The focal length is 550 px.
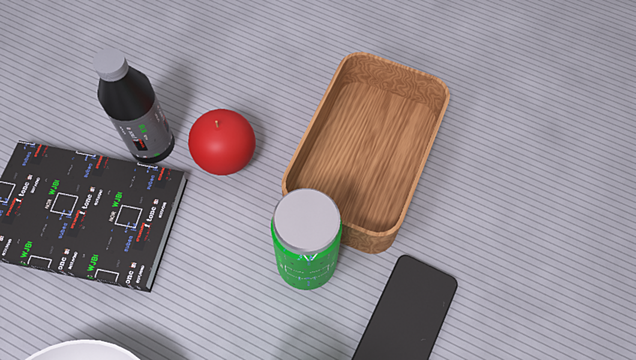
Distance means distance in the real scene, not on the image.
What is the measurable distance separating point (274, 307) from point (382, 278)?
0.122 metres

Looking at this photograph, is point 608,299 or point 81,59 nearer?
point 608,299

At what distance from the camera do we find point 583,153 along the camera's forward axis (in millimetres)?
677

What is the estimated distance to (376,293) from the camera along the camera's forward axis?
1.961 ft

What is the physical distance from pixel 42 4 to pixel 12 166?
0.266 meters

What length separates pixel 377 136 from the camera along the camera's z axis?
67.8cm

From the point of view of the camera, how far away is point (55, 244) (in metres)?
0.592

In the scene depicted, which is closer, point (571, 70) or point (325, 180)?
point (325, 180)

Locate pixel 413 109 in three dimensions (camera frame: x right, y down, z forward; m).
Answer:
(0.121, -0.090, 0.696)

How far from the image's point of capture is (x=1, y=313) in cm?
58.1

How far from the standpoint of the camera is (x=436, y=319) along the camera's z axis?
1.899 feet

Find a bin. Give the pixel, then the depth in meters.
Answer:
(370, 145), 0.672 meters

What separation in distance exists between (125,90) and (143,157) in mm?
122

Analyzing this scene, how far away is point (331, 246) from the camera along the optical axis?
497 mm

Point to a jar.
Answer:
(306, 238)

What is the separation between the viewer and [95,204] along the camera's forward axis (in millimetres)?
612

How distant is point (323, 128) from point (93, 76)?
308mm

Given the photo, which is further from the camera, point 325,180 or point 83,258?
point 325,180

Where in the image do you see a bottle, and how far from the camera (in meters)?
(133, 107), 0.557 meters

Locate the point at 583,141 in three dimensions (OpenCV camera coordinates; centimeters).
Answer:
(33.0, -4.8, 68.4)
